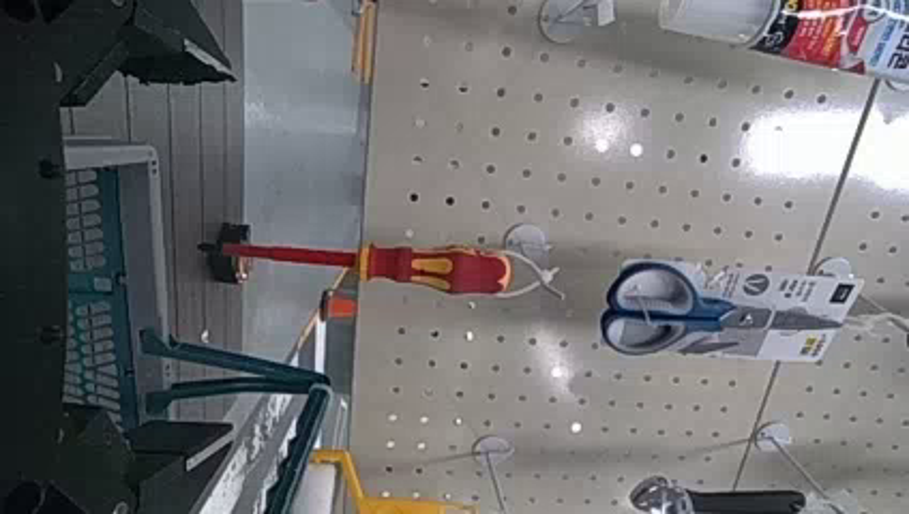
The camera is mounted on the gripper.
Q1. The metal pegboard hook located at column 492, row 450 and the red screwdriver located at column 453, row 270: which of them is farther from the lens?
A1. The metal pegboard hook.

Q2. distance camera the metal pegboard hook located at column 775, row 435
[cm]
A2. ~46.3 cm.

